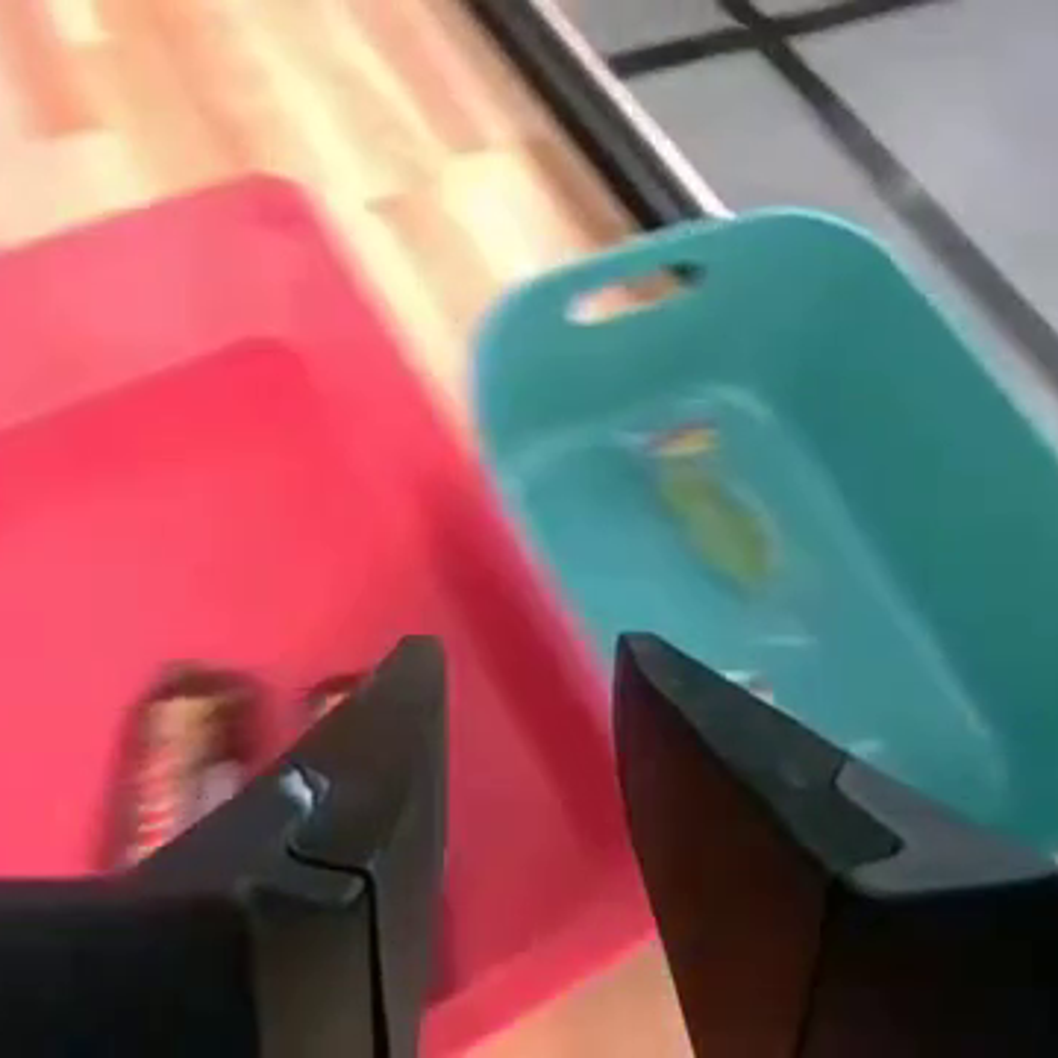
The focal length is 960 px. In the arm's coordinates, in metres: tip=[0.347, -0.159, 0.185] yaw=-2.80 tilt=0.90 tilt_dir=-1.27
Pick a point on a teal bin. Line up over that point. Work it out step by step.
Teal bin: pixel (797, 501)
Where the gripper would land: (466, 933)
Gap right in the image ~ 0.118 m
Gap up in the image ~ 0.143 m
Image right, in the arm's axes = (cos(yaw), sin(yaw)) = (cos(-2.80), sin(-2.80)) = (-0.942, -0.335)
Image up, in the arm's axes = (-sin(yaw), cos(yaw)) = (0.335, -0.942)
Move = gap right * image right + gap up * image up = 0.118 * (-0.942, -0.335) + 0.143 * (0.335, -0.942) = (-0.063, -0.174) m
Goal = tip + move = (0.347, -0.159) + (-0.063, -0.174) = (0.284, -0.333) m
Length of the move = sqrt((-0.063)**2 + (-0.174)**2) = 0.185 m
Lined up before moving (within 0.02 m)? 0.185 >= 0.02, so no
